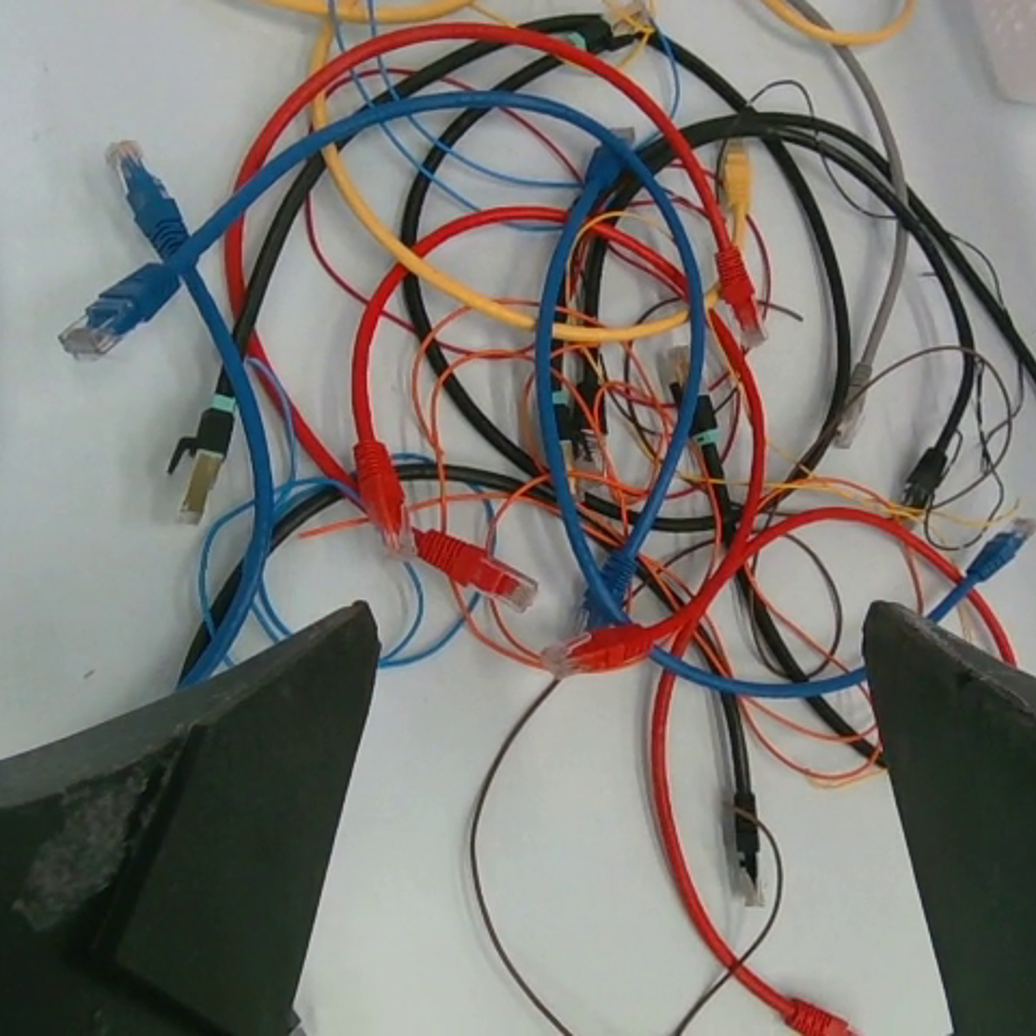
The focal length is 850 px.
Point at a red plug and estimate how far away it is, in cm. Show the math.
Pixel: (458, 560)
Endpoints: (417, 539), (535, 598)
Span in the image = √((535 − 417)² + (598 − 539)²) = 132 px
True span ≈ 4.6 cm
Distance = focal length × true span ÷ span in the image = 850 × 4.6 ÷ 132 = 29.6 cm
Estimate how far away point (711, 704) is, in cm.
35.2
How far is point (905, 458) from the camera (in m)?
0.427
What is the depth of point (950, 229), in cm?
47.7
